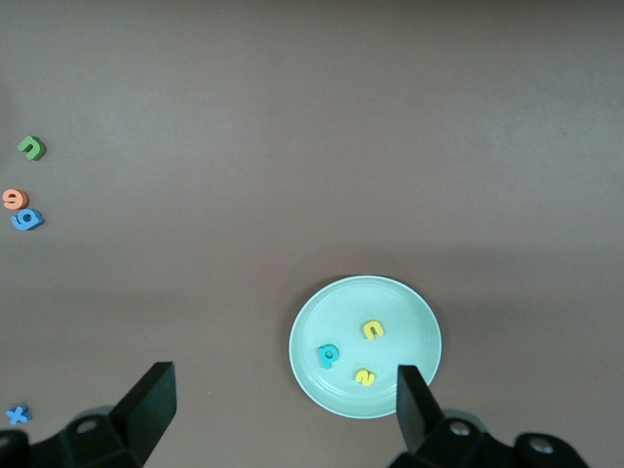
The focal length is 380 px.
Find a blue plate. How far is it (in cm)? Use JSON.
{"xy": [365, 326], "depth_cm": 50.1}
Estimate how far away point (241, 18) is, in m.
0.452
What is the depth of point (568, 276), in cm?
49.7
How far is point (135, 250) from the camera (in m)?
0.496
